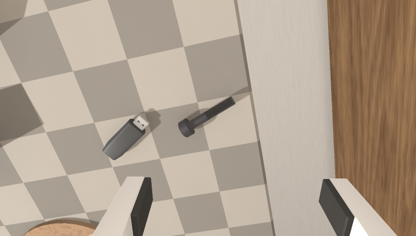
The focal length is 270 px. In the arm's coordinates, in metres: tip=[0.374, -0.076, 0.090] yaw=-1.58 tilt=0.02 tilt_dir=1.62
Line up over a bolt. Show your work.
Bolt: at (203, 117)
Where the gripper would land: (228, 110)
Error right in the picture ≈ -0.015 m
Error up in the picture ≈ -0.001 m
Picture right, in the arm's axes = (cos(yaw), sin(yaw)) = (cos(-1.58), sin(-1.58)) = (-0.009, -1.000)
Picture up, in the arm's axes = (-sin(yaw), cos(yaw)) = (1.000, -0.009)
Move = error right * picture right + error up * picture up = -0.015 * (-0.009, -1.000) + (-0.001) * (1.000, -0.009) = (-0.001, 0.015) m
Goal = tip + move = (0.374, -0.076) + (-0.001, 0.015) = (0.373, -0.061) m
Distance to move = sqrt((-0.001)^2 + 0.015^2) = 0.015 m
Lined up before moving (within 0.02 m)? 0.015 < 0.02, so yes
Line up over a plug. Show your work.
Plug: at (125, 137)
Where the gripper would land: (228, 110)
Error right in the picture ≈ -0.066 m
Error up in the picture ≈ -0.017 m
Picture right, in the arm's axes = (cos(yaw), sin(yaw)) = (cos(-1.58), sin(-1.58)) = (-0.009, -1.000)
Picture up, in the arm's axes = (-sin(yaw), cos(yaw)) = (1.000, -0.009)
Move = error right * picture right + error up * picture up = -0.066 * (-0.009, -1.000) + (-0.017) * (1.000, -0.009) = (-0.016, 0.066) m
Goal = tip + move = (0.374, -0.076) + (-0.016, 0.066) = (0.358, -0.010) m
Distance to move = sqrt((-0.016)^2 + 0.066^2) = 0.068 m
Lined up before moving (within 0.02 m)? 0.068 >= 0.02, so no
